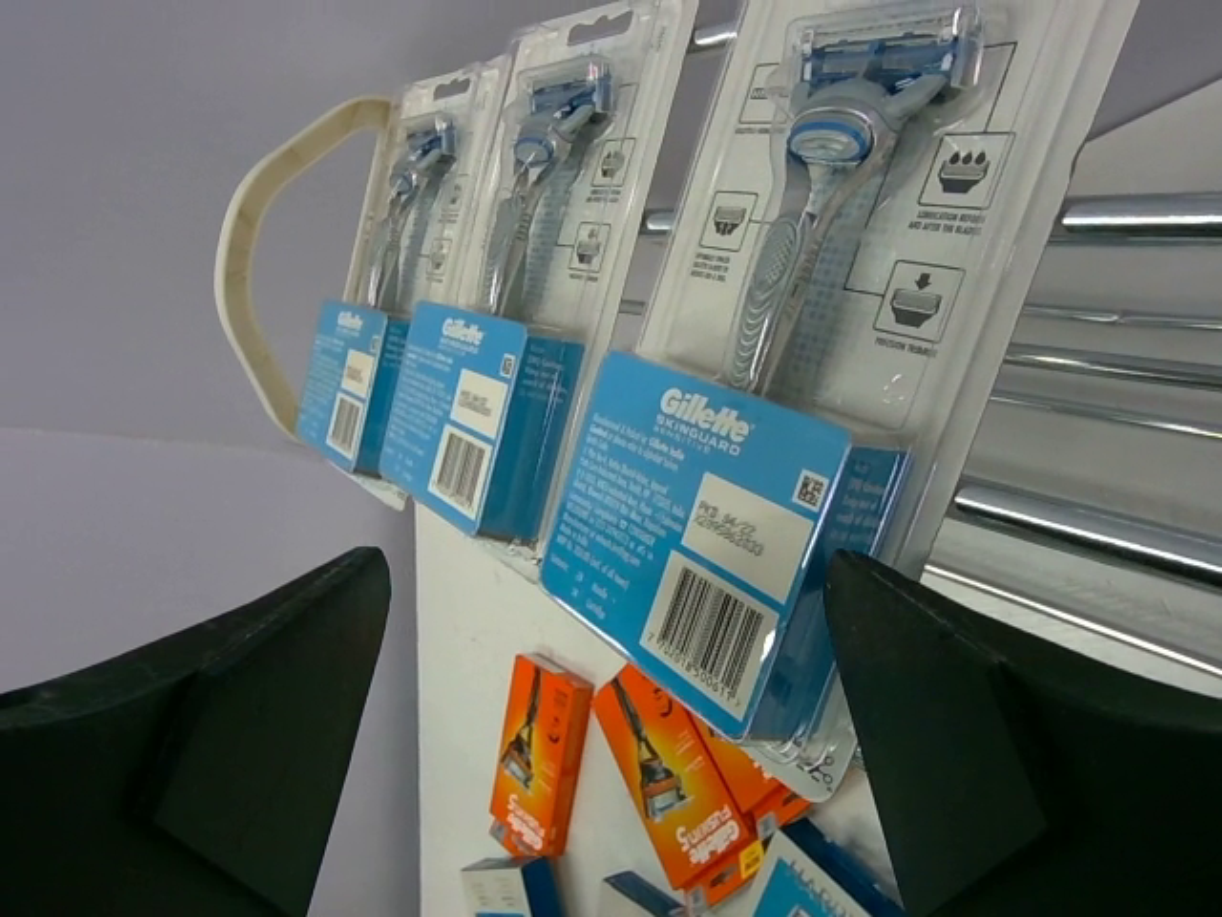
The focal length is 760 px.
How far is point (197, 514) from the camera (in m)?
0.902
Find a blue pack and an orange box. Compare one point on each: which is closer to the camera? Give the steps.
Blue pack: pixel (711, 501), depth ≈ 17.2 cm
Orange box: pixel (548, 698), depth ≈ 75.1 cm
Compare the depths: 17.2 < 75.1
Closer to the camera: blue pack
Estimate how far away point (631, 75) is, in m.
0.243
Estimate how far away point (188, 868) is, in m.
0.080
